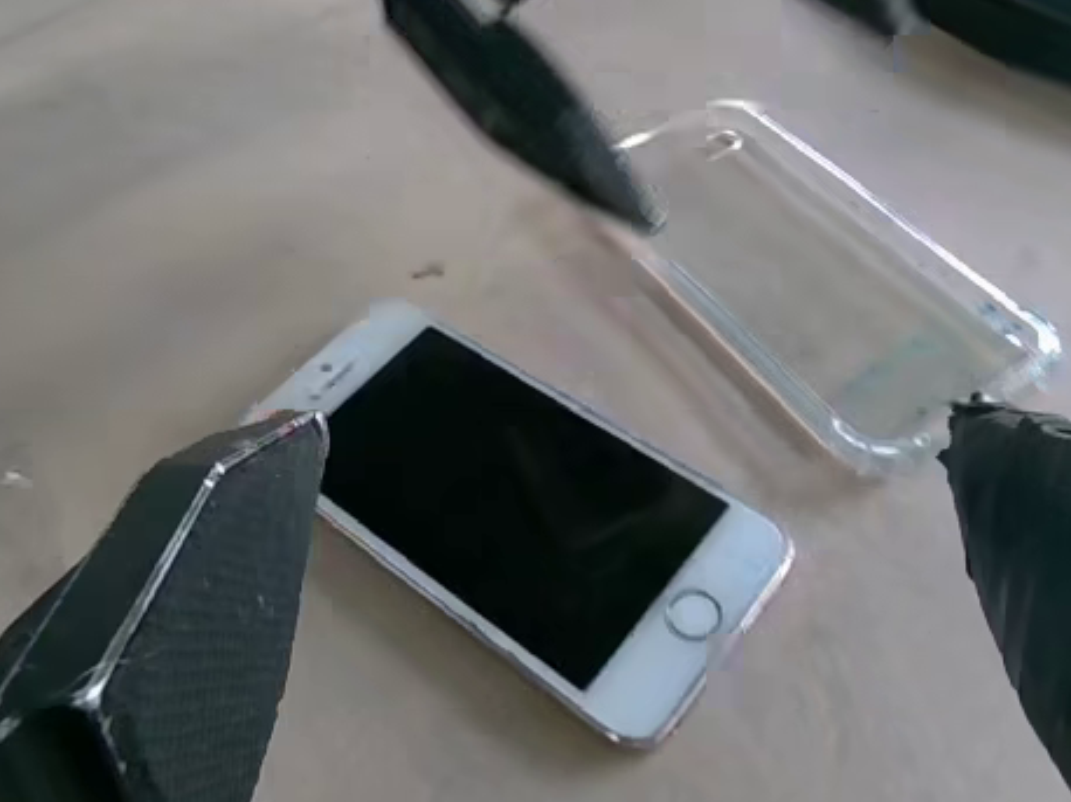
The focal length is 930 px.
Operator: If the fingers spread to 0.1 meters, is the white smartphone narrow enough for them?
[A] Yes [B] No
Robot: A
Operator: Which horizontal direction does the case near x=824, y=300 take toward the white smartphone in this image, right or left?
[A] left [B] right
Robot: A
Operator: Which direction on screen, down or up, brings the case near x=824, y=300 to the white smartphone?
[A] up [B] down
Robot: B
